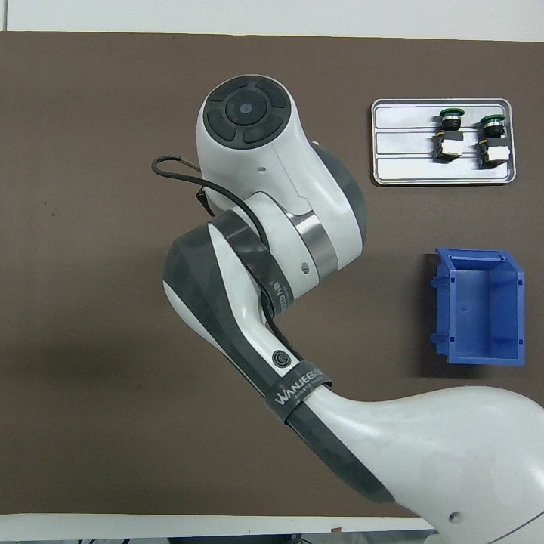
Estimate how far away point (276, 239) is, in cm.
40.5
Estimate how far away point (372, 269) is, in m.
0.854
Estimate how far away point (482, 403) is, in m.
0.341
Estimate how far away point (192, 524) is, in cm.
81.7
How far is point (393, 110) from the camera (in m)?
0.877
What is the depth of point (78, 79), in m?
0.881
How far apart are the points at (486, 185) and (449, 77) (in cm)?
19.6
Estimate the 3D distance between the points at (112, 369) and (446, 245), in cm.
58.1
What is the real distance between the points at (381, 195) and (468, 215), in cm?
14.6
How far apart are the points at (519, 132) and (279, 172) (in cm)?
67.4
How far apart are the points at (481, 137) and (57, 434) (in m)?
0.852
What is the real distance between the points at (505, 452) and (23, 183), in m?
0.790
